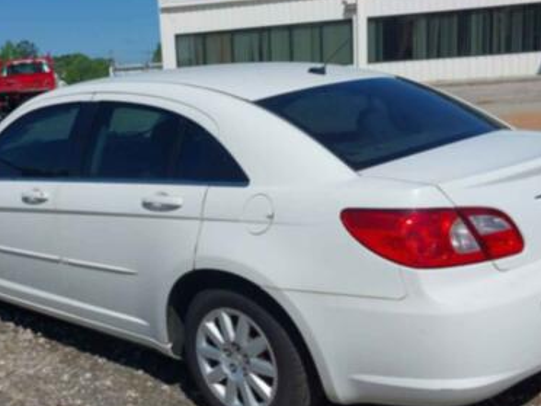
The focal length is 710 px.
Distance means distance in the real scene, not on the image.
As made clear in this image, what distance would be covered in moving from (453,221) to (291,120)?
88cm

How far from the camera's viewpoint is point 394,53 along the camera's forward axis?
30791mm

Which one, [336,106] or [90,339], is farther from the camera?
[90,339]

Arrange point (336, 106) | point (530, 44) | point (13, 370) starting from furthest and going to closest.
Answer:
point (530, 44), point (13, 370), point (336, 106)

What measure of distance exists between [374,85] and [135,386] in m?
2.04

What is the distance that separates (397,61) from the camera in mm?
30916

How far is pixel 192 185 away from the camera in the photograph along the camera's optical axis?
3218 mm

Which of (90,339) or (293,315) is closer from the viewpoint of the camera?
(293,315)

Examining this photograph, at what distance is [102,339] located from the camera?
14.6 feet

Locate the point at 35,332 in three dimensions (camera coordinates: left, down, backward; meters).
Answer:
(1.57, 0.87, -4.60)

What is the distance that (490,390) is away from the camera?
2.71m

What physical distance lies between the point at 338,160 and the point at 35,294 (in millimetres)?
2185

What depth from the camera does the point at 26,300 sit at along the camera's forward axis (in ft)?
13.9

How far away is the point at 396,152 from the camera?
3133mm

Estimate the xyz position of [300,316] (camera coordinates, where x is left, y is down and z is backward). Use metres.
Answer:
(-0.12, 0.45, -2.85)

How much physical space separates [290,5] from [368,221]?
95.4 feet

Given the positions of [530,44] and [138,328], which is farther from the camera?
[530,44]

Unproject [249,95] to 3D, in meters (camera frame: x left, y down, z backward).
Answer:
(0.10, -0.50, -3.33)

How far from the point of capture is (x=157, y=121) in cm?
351

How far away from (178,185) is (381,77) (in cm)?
139

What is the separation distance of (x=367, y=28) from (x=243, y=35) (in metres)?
5.22

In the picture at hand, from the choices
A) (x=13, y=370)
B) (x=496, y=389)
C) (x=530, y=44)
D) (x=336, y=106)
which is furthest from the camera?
(x=530, y=44)

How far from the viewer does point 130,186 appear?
3.48 m
